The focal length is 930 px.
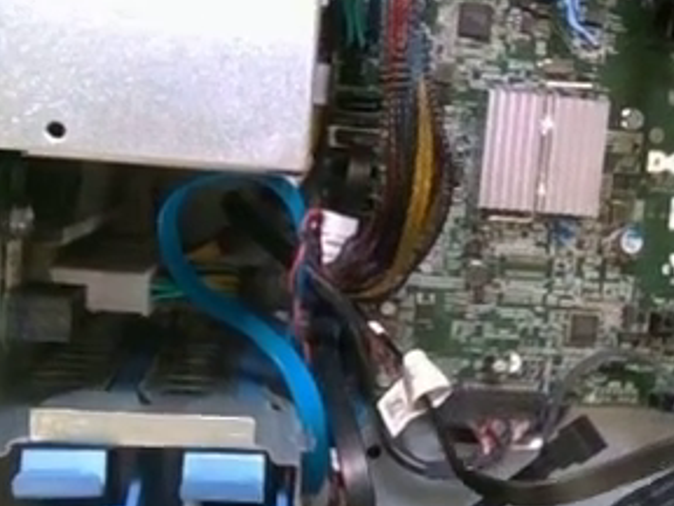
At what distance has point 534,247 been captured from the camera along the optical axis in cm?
32.9

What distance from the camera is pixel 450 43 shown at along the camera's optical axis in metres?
0.317

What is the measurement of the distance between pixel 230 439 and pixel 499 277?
0.162 metres

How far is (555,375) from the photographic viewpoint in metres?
0.336

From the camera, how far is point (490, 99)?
316mm

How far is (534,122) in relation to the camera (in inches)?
12.47

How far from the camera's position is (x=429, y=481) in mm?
341

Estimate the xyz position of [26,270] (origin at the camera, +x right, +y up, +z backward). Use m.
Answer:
(-0.067, -0.004, -0.210)

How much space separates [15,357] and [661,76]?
9.24 inches

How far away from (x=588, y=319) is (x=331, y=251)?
0.109 metres

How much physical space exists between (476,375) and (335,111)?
0.107 m

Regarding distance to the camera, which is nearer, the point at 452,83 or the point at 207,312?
the point at 207,312

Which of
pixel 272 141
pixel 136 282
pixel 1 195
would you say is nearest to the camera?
pixel 272 141

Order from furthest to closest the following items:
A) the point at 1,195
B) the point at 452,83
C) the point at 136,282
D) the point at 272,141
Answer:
the point at 452,83
the point at 136,282
the point at 1,195
the point at 272,141

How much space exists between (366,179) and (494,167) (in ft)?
0.159

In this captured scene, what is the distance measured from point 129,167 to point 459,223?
4.63 inches

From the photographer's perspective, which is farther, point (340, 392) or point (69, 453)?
point (340, 392)

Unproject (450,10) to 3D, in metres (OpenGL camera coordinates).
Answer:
(0.039, 0.083, -0.316)

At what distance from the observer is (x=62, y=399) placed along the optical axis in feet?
0.646

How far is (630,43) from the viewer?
321 millimetres

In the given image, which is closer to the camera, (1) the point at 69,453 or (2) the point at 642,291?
(1) the point at 69,453

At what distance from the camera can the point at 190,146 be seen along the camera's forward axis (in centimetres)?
17.3

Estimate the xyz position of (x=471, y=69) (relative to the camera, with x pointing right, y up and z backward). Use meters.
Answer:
(0.047, 0.064, -0.319)
